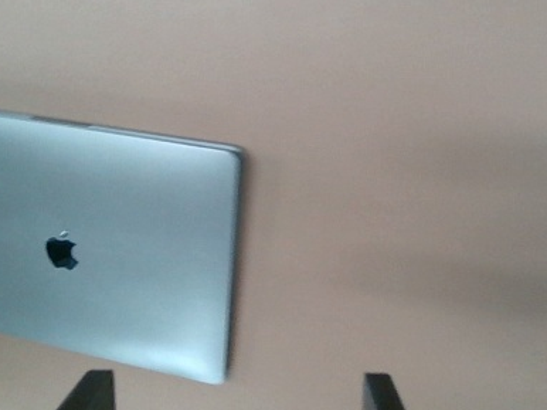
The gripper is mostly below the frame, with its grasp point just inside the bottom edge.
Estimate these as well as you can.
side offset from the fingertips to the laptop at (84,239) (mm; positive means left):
149
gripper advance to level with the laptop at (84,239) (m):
0.298
